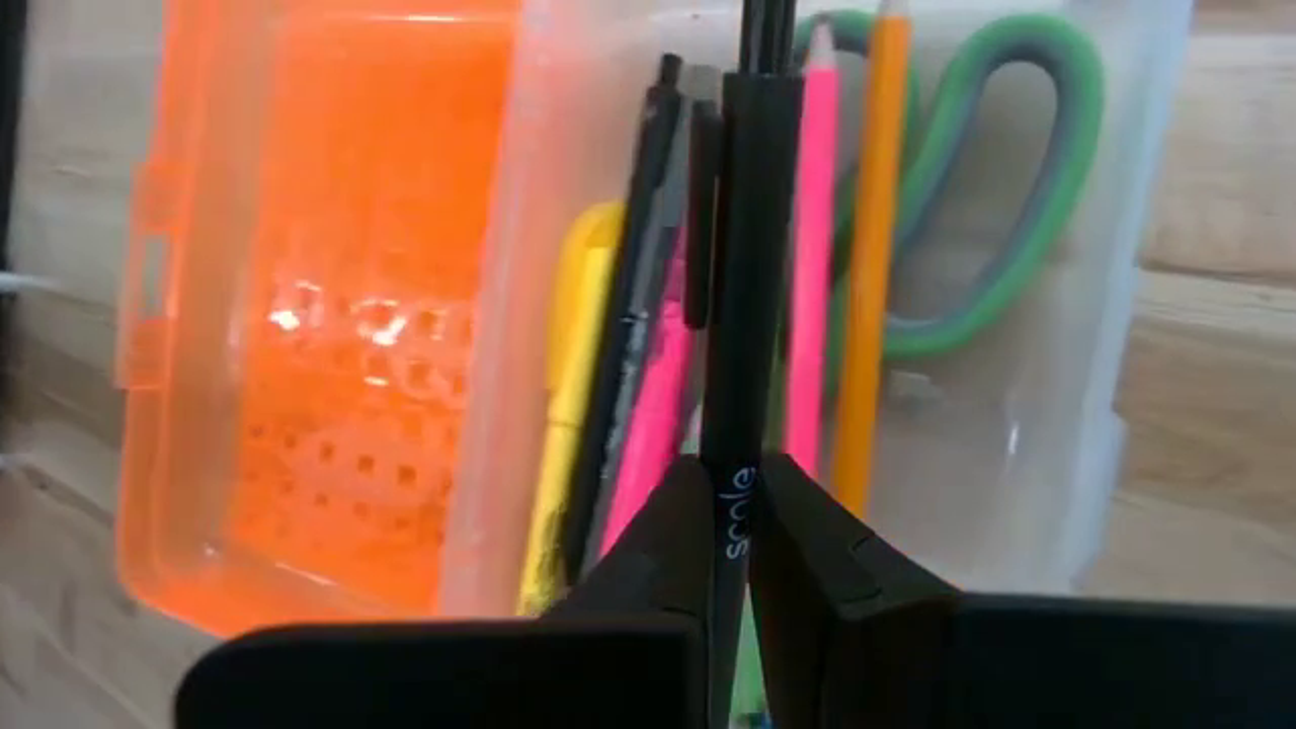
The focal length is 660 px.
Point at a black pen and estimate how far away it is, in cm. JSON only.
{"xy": [663, 102], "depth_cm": 17.1}
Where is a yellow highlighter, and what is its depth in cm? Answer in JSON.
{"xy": [588, 262], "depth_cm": 17.7}
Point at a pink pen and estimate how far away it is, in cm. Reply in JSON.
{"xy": [817, 165], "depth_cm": 13.9}
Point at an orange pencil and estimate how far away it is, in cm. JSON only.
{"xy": [865, 284], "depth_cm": 13.9}
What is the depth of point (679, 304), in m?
0.164
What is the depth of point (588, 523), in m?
0.177
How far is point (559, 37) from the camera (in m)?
0.162
